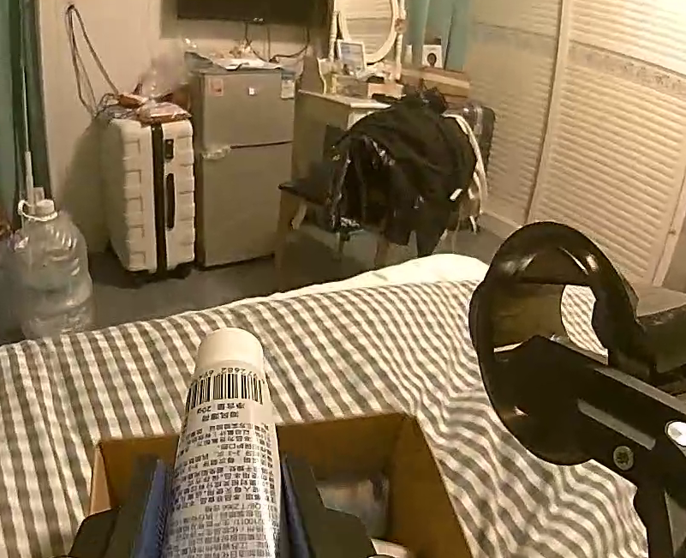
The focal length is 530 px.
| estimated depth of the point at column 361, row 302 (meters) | 0.643 |
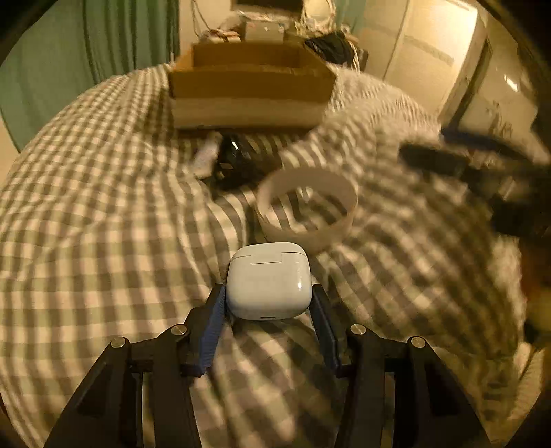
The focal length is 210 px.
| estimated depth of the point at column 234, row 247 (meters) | 0.157 |
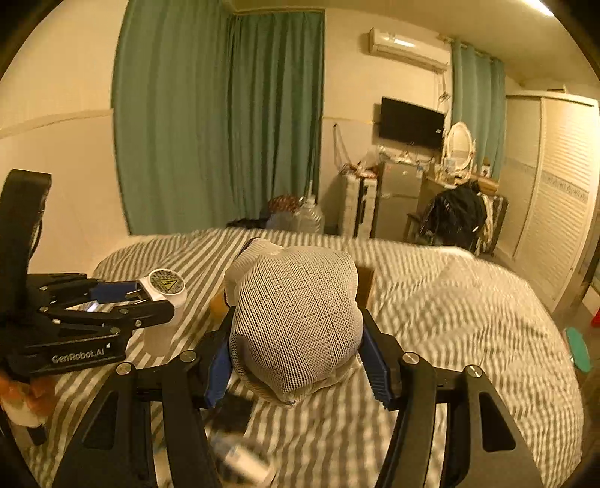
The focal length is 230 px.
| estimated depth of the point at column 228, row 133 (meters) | 2.029 |
